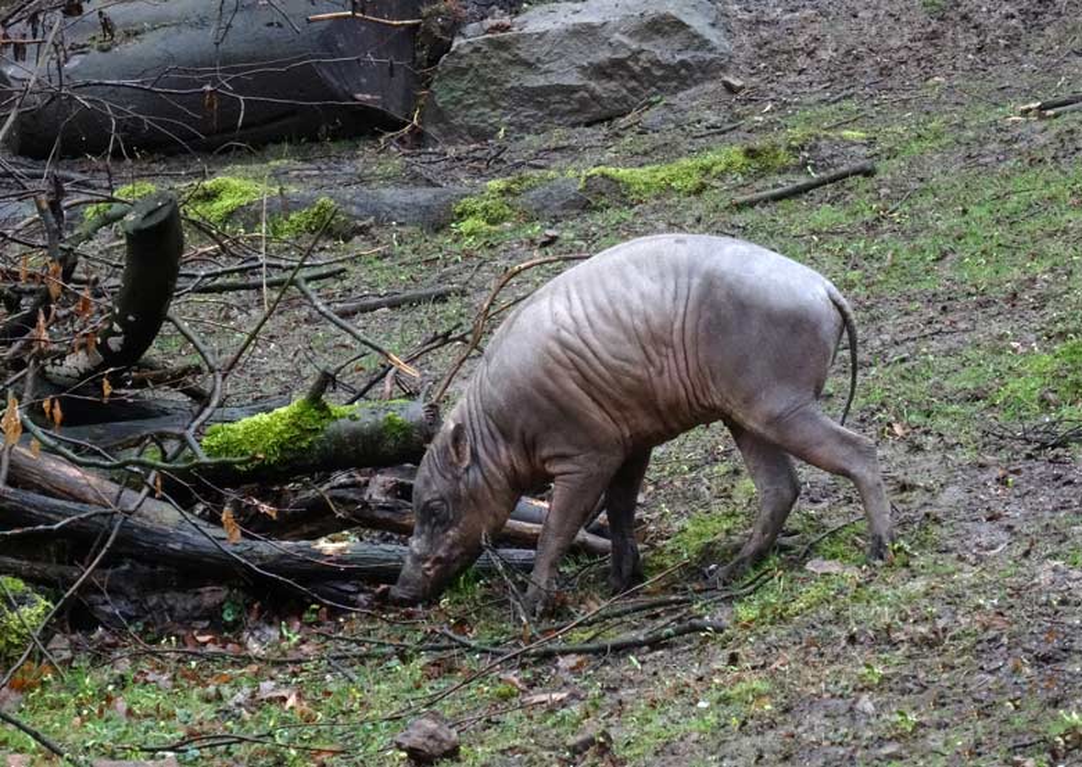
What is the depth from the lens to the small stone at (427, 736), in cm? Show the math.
Opposite edges: (411, 719), (451, 758)
Actual span parallel to the image plane ≈ 18.1 cm
Span in the image = sqrt((451 - 411)^2 + (758 - 719)^2) = 56 px
Focal length ≈ 3110 px
Distance from the camera = focal length * actual span / span in the image = 3110 * 18.1 / 56 = 1005.2 cm
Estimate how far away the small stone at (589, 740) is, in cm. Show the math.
Opposite edges: (566, 751), (612, 738)
Actual span parallel to the image plane ≈ 15.0 cm
Span in the image = sqrt((612 - 566)^2 + (751 - 738)^2) = 48 px
Distance from the camera = focal length * actual span / span in the image = 3110 * 15.0 / 48 = 971.9 cm
